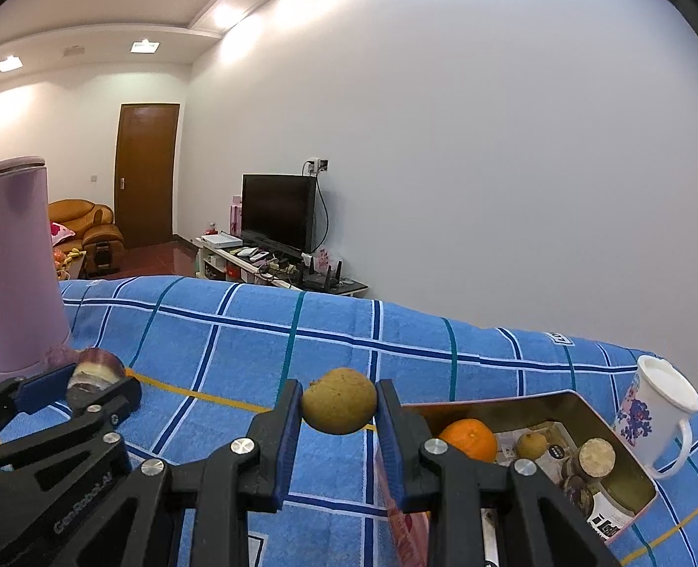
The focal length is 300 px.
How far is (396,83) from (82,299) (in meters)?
1.580

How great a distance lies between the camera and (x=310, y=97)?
1.722m

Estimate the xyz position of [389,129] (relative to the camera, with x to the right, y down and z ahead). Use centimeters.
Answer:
(21.0, -78.3, 139.2)

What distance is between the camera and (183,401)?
219mm

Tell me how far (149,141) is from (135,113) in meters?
0.503

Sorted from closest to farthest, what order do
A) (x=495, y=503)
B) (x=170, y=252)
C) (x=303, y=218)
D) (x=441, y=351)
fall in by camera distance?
1. (x=495, y=503)
2. (x=441, y=351)
3. (x=303, y=218)
4. (x=170, y=252)

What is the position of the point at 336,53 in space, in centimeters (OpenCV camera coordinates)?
(-5.9, -146.6, 151.1)

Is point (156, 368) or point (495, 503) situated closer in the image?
point (495, 503)

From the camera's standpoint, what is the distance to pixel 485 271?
1184mm

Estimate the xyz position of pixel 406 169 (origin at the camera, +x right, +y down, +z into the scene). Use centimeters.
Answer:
(27.8, -54.8, 136.8)

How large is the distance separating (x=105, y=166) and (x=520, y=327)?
182.26 inches

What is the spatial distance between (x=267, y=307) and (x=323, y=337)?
2.59 inches

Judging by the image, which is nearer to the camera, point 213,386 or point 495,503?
point 495,503

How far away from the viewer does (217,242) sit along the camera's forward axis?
2.076 m

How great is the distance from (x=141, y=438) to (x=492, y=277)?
1.262 metres

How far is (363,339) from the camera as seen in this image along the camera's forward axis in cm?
28.2

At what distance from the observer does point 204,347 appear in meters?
0.263

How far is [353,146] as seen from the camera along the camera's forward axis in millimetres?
1556

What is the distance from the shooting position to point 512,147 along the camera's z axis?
1011mm

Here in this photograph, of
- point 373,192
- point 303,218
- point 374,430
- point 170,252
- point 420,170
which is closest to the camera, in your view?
point 374,430

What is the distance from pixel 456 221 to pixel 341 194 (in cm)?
69.6

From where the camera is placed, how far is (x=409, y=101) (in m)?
1.282

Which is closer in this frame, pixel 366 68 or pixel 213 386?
pixel 213 386
